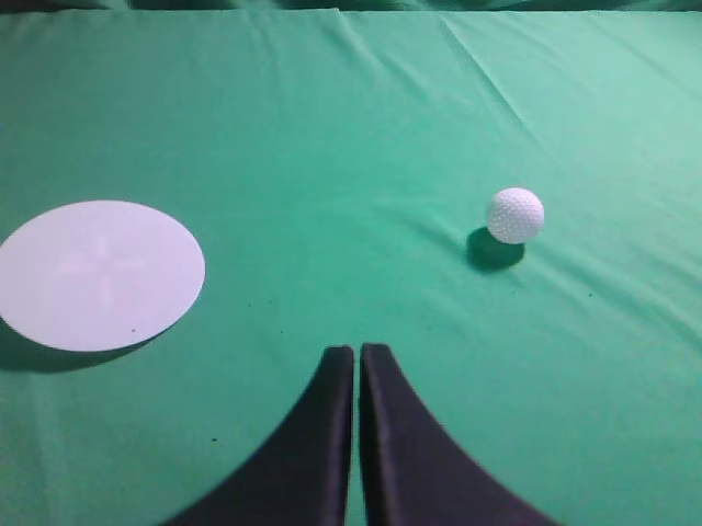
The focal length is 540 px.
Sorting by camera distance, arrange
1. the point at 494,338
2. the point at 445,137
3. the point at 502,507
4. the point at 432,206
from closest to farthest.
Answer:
the point at 502,507 < the point at 494,338 < the point at 432,206 < the point at 445,137

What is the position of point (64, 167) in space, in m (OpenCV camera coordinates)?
(-0.215, -0.058, 0.407)

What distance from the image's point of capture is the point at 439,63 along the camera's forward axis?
0.591m

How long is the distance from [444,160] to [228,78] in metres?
0.228

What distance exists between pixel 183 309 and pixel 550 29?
590 mm

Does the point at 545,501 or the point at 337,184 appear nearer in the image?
the point at 545,501

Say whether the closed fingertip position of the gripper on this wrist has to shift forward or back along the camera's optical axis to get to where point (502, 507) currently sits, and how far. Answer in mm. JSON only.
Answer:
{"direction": "back", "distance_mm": 57}

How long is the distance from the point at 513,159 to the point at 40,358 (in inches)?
15.05

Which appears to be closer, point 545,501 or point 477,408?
point 545,501

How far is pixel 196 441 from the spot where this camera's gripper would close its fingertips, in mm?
181

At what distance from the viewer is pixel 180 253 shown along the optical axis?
0.351 metres

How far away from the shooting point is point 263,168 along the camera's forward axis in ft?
1.414

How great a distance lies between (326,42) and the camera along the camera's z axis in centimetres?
60.3

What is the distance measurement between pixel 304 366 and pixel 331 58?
38.1cm

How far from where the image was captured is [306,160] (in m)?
0.443

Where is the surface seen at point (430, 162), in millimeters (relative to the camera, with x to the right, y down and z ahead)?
(67, -70, 457)

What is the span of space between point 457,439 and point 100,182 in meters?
0.305

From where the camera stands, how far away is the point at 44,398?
27.7 cm

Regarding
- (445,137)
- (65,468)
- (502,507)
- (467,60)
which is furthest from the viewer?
(467,60)

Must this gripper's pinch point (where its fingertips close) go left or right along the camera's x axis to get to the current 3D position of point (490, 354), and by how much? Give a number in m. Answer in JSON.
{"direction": "right", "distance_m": 0.081}

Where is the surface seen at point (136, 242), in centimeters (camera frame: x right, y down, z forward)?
(-13.9, -0.2, 35.0)

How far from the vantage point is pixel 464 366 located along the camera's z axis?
1.034 ft

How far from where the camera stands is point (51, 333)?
29.4 cm

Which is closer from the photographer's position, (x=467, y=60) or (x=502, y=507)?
(x=502, y=507)

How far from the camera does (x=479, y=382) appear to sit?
30.9cm

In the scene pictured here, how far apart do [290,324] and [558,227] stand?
8.74 inches

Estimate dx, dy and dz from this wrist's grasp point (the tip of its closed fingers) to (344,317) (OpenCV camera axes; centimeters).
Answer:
(-0.6, 1.3, 21.2)
